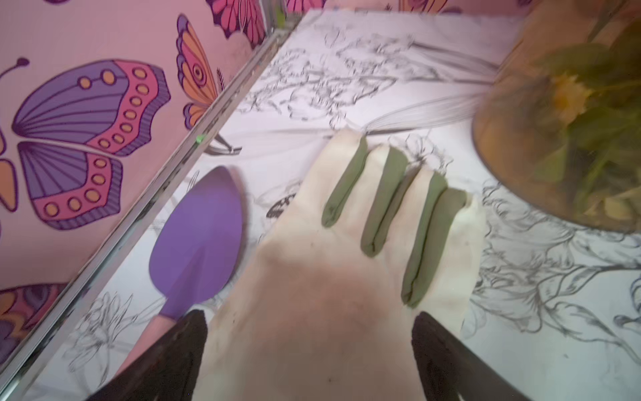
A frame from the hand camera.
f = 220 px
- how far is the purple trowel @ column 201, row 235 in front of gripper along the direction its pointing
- Estimated 8.0 centimeters.
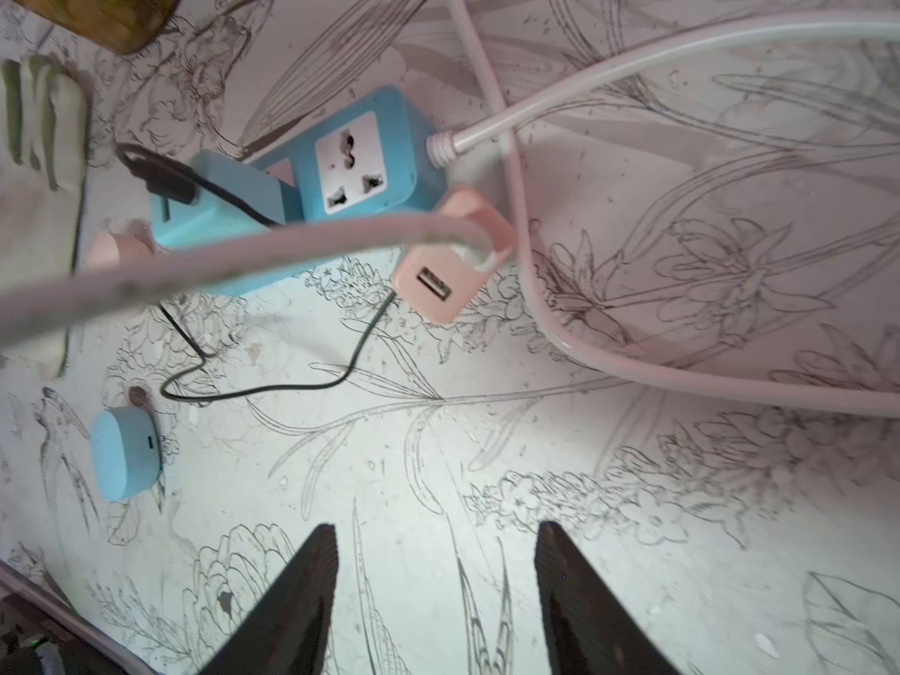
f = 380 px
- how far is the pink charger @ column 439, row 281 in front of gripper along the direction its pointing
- Estimated 6.3 centimeters.
